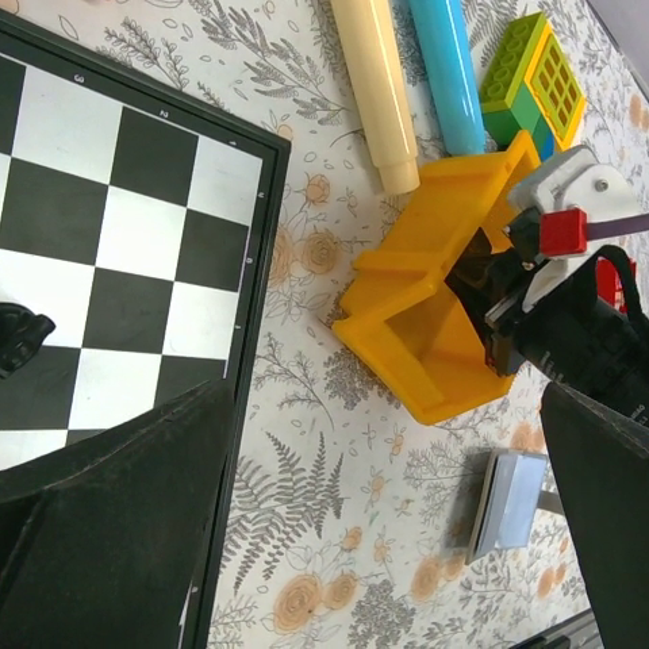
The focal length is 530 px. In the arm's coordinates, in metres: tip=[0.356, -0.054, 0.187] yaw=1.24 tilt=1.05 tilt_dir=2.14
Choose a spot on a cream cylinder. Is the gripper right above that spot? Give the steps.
Cream cylinder: at (365, 26)
Spot straight below the gripper: (157, 338)
Error right in the picture: about 0.121 m
Error up in the picture: about 0.174 m
Picture right, in the arm's axes = (cos(yaw), sin(yaw)) = (cos(1.24), sin(1.24)) = (0.325, 0.946)
Picture up, in the arm's axes = (-sin(yaw), cos(yaw)) = (-0.946, 0.325)
Move = error right * picture right + error up * picture up = 0.121 * (0.325, 0.946) + 0.174 * (-0.946, 0.325) = (-0.125, 0.171) m
Goal = tip + move = (0.356, -0.054) + (-0.125, 0.171) = (0.231, 0.117) m
Length of the move = sqrt((-0.125)^2 + 0.171^2) = 0.212 m
Lined up (within 0.02 m)? 0.212 >= 0.02, so no
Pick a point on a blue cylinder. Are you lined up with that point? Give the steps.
Blue cylinder: at (440, 23)
Spot straight below the gripper: (157, 338)
Error right in the picture: about 0.188 m
Error up in the picture: about 0.196 m
Picture right, in the arm's axes = (cos(yaw), sin(yaw)) = (cos(1.24), sin(1.24)) = (0.325, 0.946)
Picture up, in the arm's axes = (-sin(yaw), cos(yaw)) = (-0.946, 0.325)
Move = error right * picture right + error up * picture up = 0.188 * (0.325, 0.946) + 0.196 * (-0.946, 0.325) = (-0.124, 0.242) m
Goal = tip + move = (0.356, -0.054) + (-0.124, 0.242) = (0.232, 0.188) m
Length of the move = sqrt((-0.124)^2 + 0.242^2) = 0.272 m
Lined up (within 0.02 m)? 0.272 >= 0.02, so no
